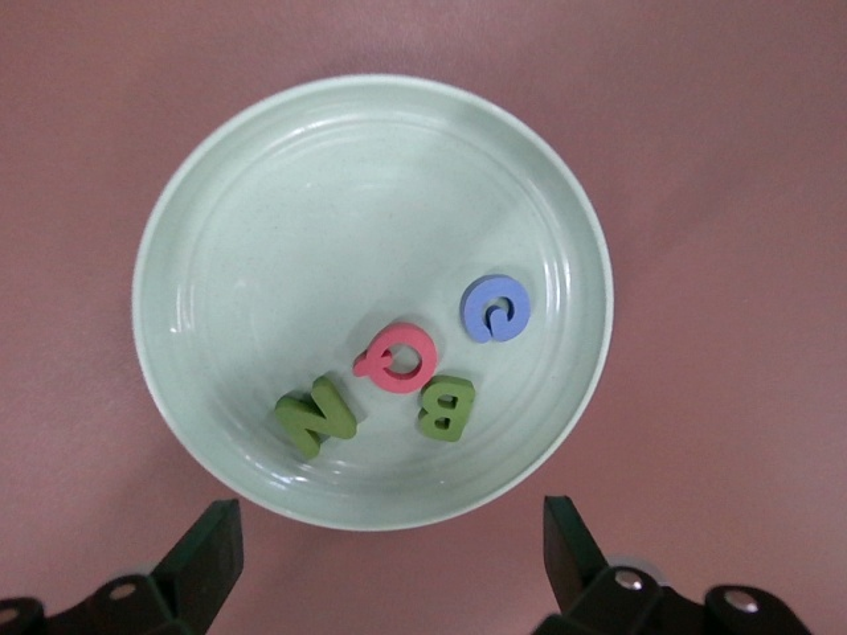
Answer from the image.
the pale green plate measured width - 195 mm.
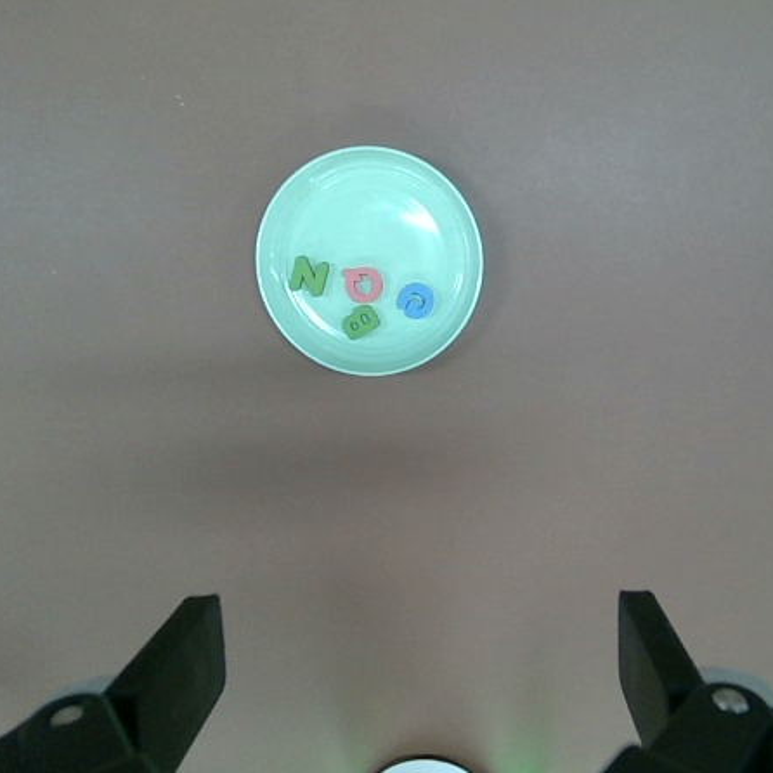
the green plate measured width - 199 mm.
